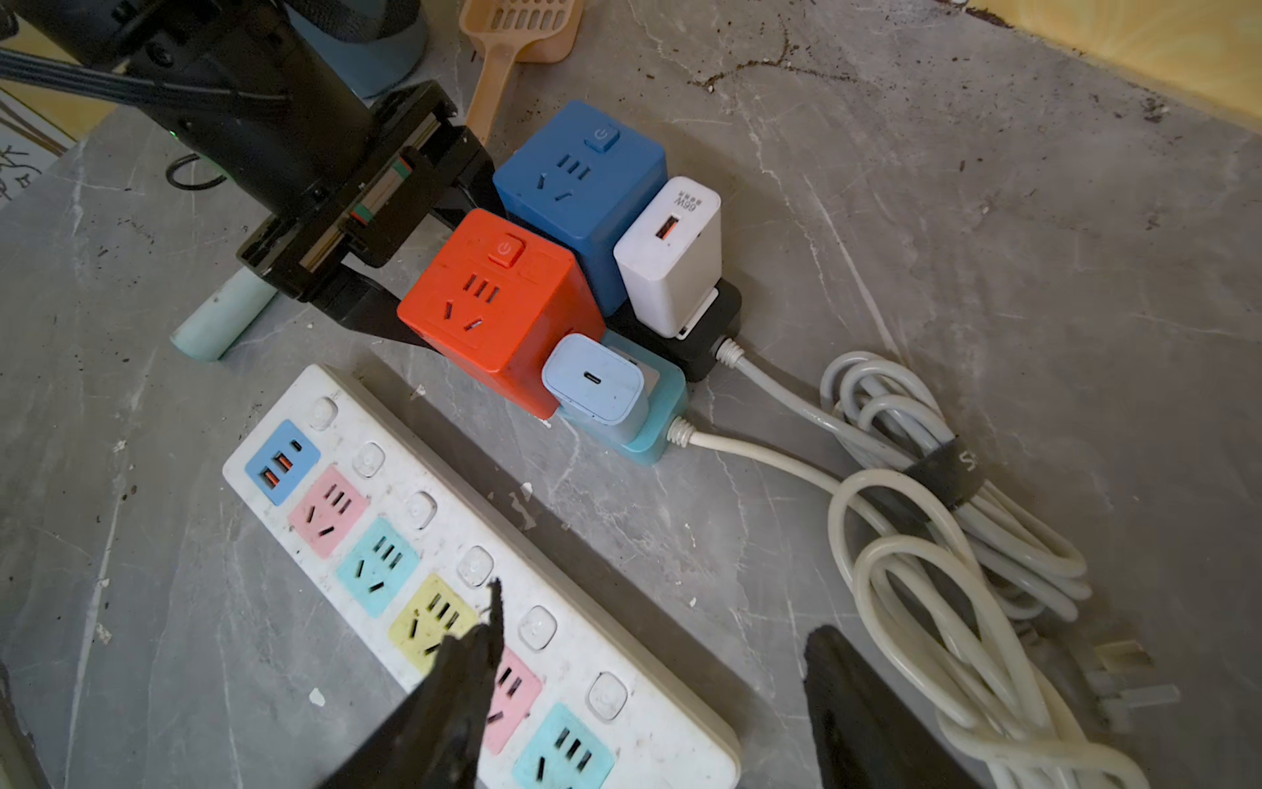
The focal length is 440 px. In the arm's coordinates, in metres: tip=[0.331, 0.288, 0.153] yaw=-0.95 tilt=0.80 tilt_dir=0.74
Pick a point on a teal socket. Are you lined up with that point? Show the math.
Teal socket: pixel (655, 425)
Spot straight below the gripper: (677, 599)
Offset right in the image ≈ -0.008 m
Offset up in the image ≈ 0.075 m
Image right, in the arm's axes = (cos(yaw), sin(yaw)) = (cos(-0.95), sin(-0.95)) = (0.582, -0.813)
Image up, in the arm's axes = (-sin(yaw), cos(yaw)) = (0.813, 0.582)
Move = offset right · image right + offset up · image up = -0.008 · (0.582, -0.813) + 0.075 · (0.813, 0.582) = (0.056, 0.050) m
Goal = tip + move = (0.331, 0.288) + (0.056, 0.050) = (0.387, 0.338) m
Distance to move = √(0.056² + 0.050²) = 0.075 m
Lined up (within 0.02 m)? 0.075 ≥ 0.02, so no
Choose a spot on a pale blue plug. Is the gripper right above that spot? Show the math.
Pale blue plug: pixel (595, 382)
Spot straight below the gripper: (677, 599)
Offset right in the image ≈ -0.028 m
Offset up in the image ≈ 0.081 m
Image right, in the arm's axes = (cos(yaw), sin(yaw)) = (cos(-0.95), sin(-0.95)) = (0.582, -0.813)
Image up, in the arm's axes = (-sin(yaw), cos(yaw)) = (0.813, 0.582)
Move = offset right · image right + offset up · image up = -0.028 · (0.582, -0.813) + 0.081 · (0.813, 0.582) = (0.050, 0.070) m
Goal = tip + move = (0.331, 0.288) + (0.050, 0.070) = (0.381, 0.358) m
Distance to move = √(0.050² + 0.070²) = 0.086 m
Lined up (within 0.02 m)? 0.086 ≥ 0.02, so no
